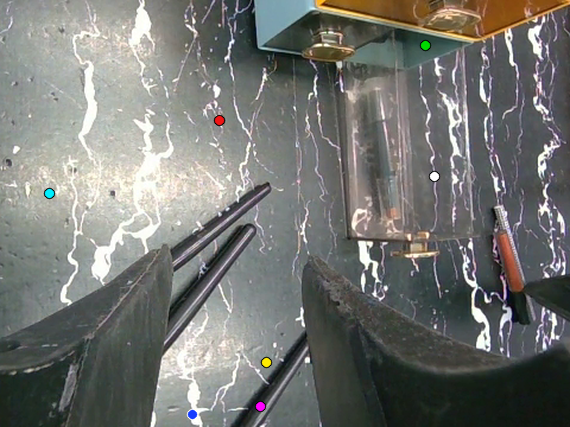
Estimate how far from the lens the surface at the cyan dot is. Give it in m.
0.270 metres
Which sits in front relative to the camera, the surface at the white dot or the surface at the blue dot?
The surface at the blue dot
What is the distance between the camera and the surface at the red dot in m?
0.337 metres
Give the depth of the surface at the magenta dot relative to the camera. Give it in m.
0.336 metres
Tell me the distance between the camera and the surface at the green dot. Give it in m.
0.409 metres
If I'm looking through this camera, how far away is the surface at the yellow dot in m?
0.348 metres
